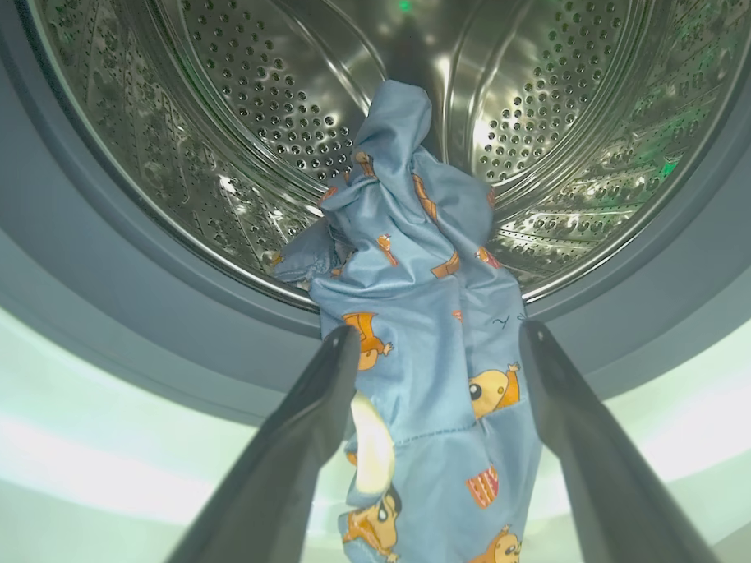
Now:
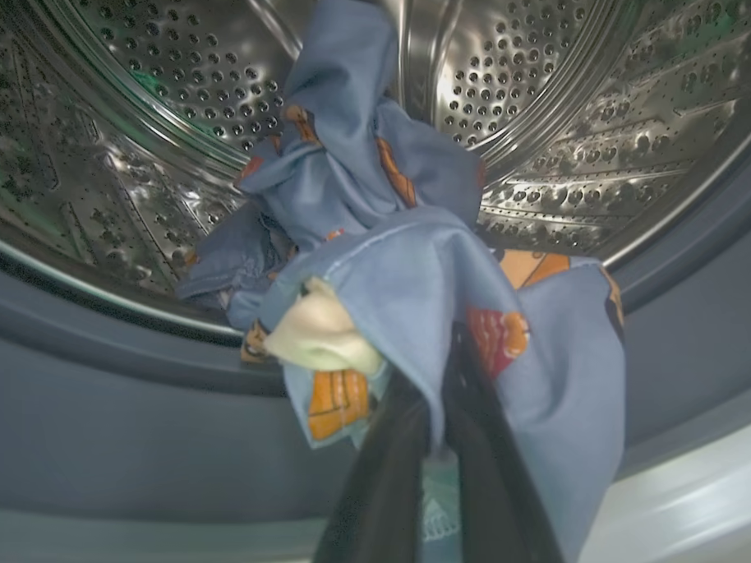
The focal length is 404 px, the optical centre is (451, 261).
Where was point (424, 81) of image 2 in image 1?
[463, 129]
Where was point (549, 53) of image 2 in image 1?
[570, 106]
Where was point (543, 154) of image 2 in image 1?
[562, 190]
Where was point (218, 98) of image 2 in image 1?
[303, 138]
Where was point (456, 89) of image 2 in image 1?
[490, 135]
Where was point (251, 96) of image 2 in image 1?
[327, 138]
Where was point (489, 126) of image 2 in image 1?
[517, 165]
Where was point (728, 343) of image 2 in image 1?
[652, 328]
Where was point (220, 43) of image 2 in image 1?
[308, 98]
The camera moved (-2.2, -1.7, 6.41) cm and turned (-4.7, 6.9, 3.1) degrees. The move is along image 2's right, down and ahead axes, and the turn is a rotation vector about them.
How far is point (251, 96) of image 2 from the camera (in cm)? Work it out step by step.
In image 1: (327, 138)
Lens distortion: small
Without the rotation = (327, 138) rotated by (4.7, -6.9, -3.1) degrees = (259, 103)
Parallax in x = 259 - 251 = 8 px, too small to triangulate
Estimated depth: about 35.2 cm
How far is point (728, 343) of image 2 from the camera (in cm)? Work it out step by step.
In image 1: (652, 328)
Lens distortion: small
Without the rotation = (652, 328) rotated by (4.7, -6.9, -3.1) degrees = (595, 283)
Parallax in x = 595 - 728 = -133 px
Pixels from centre = 595 - 451 = 144 px
Depth = (focal length * move right - pixels from centre * move ahead) / parallax = (404 * (-2.2) - 144 * 6.41) / (-133) = (-888.8 - 923.04) / (-133) = -1811.84 / (-133) = 13.6 cm
